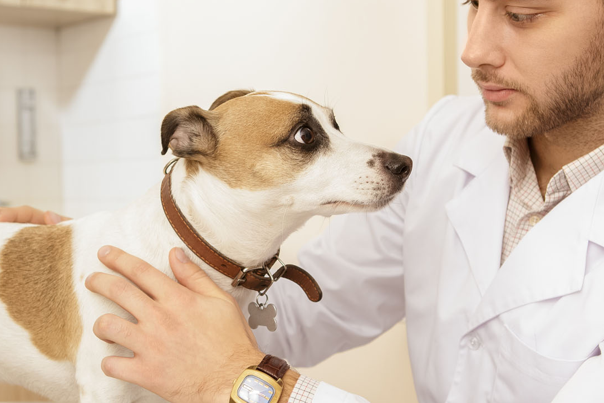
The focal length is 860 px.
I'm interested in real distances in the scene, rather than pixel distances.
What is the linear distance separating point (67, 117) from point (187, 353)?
9.61 feet

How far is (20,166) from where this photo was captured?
362cm

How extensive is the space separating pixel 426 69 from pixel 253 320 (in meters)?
1.85

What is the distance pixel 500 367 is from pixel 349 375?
70.7 inches

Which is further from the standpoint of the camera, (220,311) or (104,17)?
(104,17)

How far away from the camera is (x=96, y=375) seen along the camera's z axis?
107 centimetres

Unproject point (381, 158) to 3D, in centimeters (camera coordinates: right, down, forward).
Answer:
(10, -6, 116)

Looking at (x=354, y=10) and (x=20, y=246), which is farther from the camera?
(x=354, y=10)

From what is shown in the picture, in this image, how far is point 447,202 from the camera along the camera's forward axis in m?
1.46

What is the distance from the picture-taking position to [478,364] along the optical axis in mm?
1304

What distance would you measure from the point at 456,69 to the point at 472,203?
1453 millimetres

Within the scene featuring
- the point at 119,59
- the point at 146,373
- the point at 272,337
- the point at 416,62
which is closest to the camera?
the point at 146,373

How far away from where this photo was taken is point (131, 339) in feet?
3.34

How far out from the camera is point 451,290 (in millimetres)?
1374

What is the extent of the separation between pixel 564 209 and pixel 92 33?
2.74 meters

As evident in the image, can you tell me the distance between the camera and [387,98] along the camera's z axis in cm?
296

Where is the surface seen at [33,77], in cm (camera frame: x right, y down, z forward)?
(-116, -54, 366)

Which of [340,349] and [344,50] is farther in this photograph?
[344,50]

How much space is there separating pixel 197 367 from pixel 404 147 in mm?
787

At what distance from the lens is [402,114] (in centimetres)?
294

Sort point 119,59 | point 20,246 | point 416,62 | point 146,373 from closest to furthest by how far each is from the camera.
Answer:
point 146,373
point 20,246
point 416,62
point 119,59

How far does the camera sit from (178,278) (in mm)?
1085

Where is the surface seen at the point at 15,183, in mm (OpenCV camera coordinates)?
(-1220, -80, 3597)
